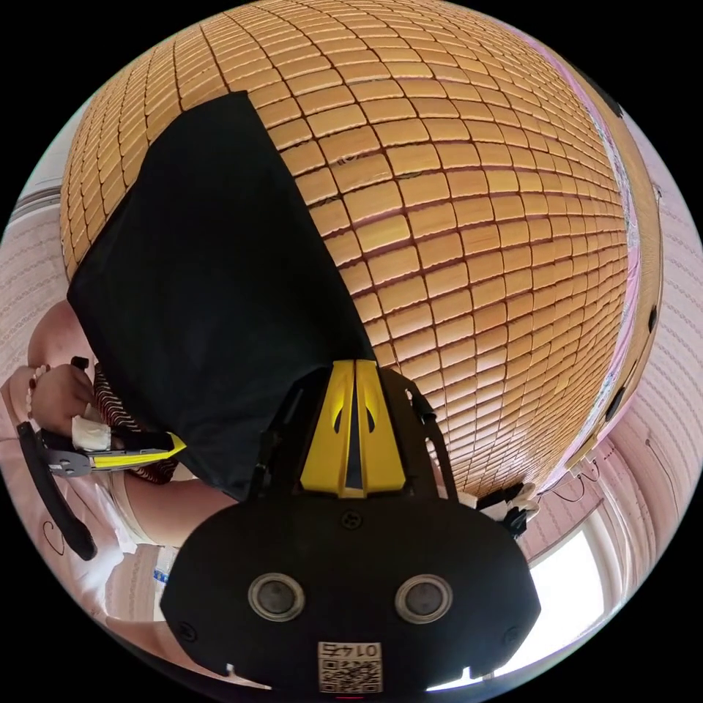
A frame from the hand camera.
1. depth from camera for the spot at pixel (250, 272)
~4.8 inches.
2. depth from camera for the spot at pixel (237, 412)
~7.1 inches.
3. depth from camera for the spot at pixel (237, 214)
~4.0 inches.
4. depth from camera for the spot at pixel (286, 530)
~1.6 inches.
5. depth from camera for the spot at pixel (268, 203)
~4.0 inches.
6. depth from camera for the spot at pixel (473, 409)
~8.8 inches.
